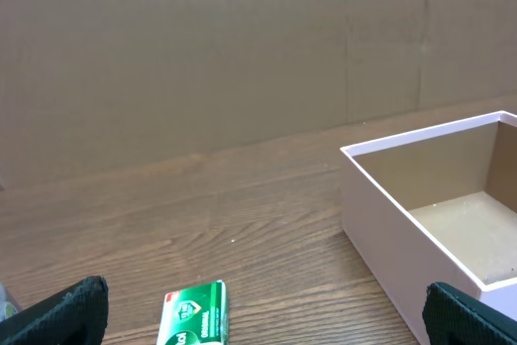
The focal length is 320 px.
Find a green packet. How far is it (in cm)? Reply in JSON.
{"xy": [194, 320], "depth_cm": 25.6}
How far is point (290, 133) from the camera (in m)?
0.620
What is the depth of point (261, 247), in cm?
36.1
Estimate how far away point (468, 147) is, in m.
0.334
